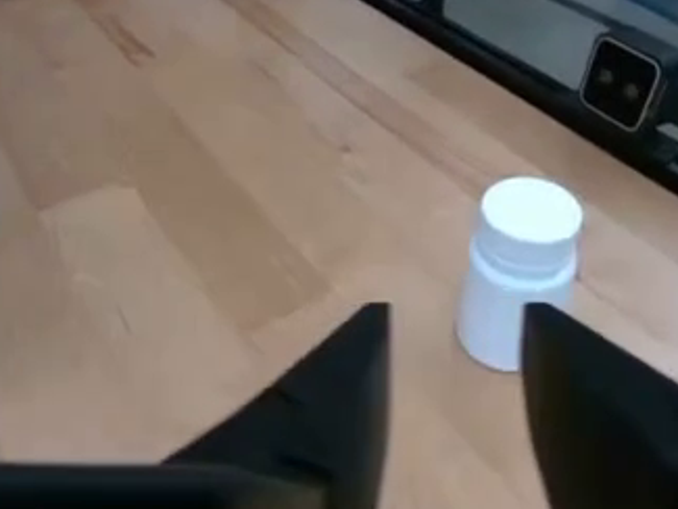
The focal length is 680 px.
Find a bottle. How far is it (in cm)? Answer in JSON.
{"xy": [528, 222], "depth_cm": 23.1}
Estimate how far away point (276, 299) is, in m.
0.30
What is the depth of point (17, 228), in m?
0.33
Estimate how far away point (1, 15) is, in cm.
50.5
